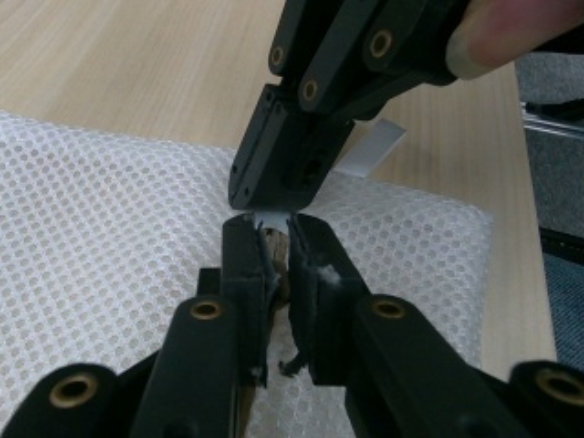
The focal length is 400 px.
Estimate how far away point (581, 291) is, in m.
0.187
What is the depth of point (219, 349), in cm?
6.1
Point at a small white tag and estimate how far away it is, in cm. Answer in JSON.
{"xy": [365, 156], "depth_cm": 14.0}
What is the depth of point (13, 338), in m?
0.114
